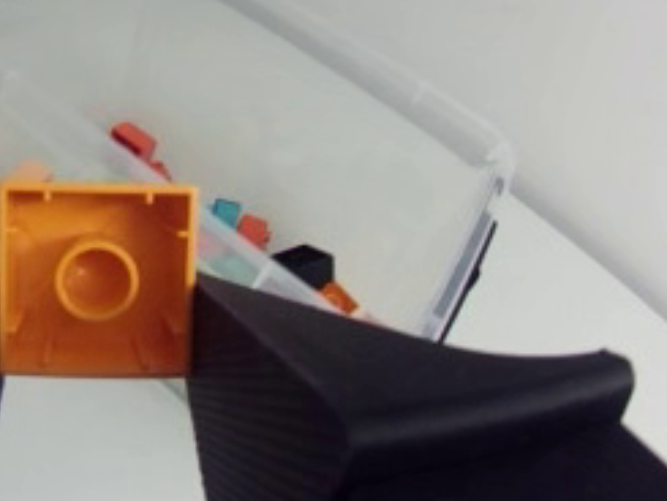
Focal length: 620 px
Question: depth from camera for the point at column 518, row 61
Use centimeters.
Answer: It's 57.7 cm away.

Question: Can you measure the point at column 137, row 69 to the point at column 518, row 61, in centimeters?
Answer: Straight line: 37.0 cm.

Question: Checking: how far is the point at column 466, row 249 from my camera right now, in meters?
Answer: The camera is 0.295 m from the point at column 466, row 249.

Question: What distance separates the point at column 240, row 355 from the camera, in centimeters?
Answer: I'd say 7.9 cm.

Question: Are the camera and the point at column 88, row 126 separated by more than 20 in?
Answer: Nope.

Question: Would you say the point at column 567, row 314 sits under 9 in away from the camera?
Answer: Nope.

